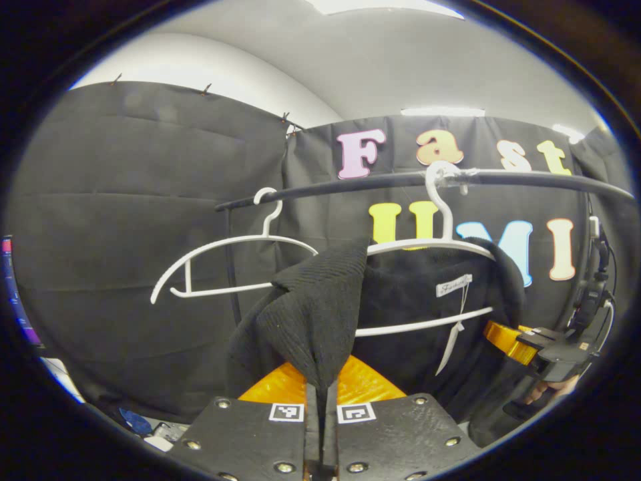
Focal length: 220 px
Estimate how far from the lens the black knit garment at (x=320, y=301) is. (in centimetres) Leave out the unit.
12.9
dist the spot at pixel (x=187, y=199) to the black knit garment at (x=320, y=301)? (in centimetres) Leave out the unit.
90.8
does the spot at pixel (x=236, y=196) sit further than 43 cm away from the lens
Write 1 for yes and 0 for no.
1
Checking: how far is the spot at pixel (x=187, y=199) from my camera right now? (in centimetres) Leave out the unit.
78.4
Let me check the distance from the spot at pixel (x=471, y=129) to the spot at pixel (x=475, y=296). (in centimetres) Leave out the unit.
104.8
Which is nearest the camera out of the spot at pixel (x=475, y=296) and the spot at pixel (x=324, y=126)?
spot at pixel (x=475, y=296)
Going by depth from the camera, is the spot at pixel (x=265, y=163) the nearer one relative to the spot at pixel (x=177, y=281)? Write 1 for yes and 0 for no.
0
